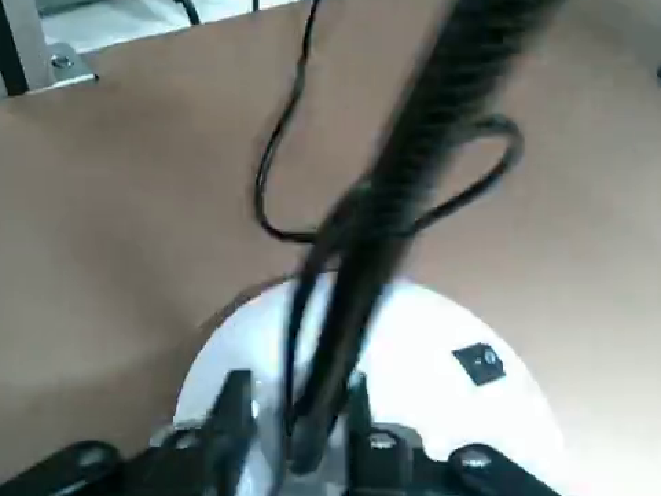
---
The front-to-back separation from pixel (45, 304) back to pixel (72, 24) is 14.0cm.
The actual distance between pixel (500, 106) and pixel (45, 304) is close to 29.1cm.
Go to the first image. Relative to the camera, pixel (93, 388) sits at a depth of 19.0cm.
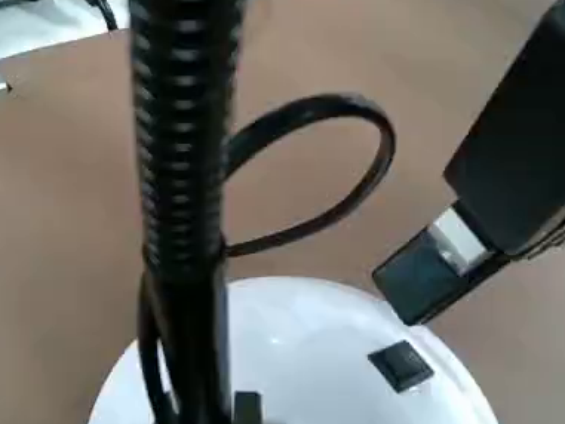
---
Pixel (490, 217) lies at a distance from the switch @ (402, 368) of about 8.2cm.
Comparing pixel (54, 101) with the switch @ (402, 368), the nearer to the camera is the switch @ (402, 368).
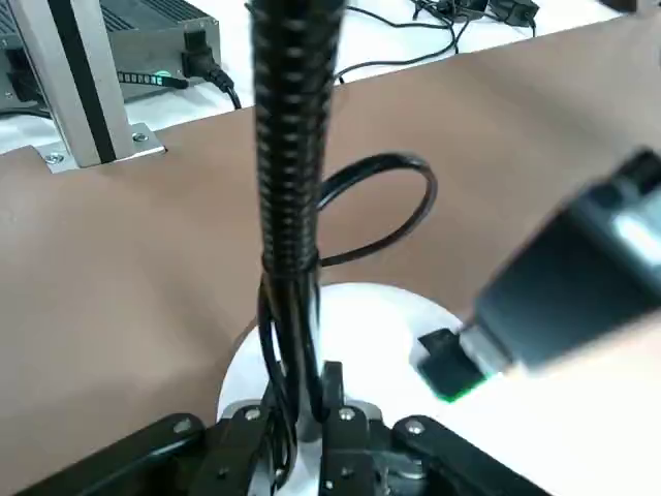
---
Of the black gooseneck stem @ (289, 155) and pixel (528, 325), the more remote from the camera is pixel (528, 325).
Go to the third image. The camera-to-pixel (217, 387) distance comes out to 19.2cm.
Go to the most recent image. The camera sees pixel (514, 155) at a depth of 38.6cm.
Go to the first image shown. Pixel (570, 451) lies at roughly 20.4cm from the camera.
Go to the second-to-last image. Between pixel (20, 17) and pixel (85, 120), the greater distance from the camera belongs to pixel (20, 17).
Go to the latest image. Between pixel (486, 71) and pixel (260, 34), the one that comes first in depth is pixel (260, 34).
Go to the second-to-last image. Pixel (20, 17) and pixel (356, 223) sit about 25.9cm from each other.
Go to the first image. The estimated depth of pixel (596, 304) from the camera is 25.3cm.
